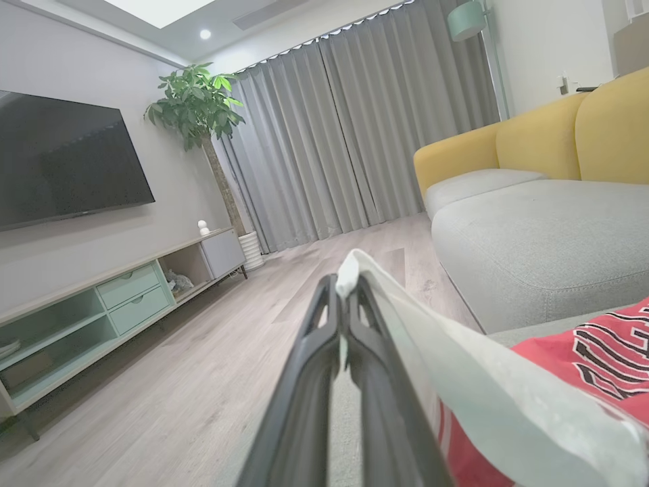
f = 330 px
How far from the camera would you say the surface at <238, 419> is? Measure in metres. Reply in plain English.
It's about 1.01m away.
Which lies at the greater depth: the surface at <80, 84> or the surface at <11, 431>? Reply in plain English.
Probably the surface at <80, 84>.
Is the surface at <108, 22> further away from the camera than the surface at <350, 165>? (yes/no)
no
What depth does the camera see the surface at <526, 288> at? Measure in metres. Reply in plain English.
Depth: 0.58m.
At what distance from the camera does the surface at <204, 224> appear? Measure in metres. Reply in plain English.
Around 2.95m.
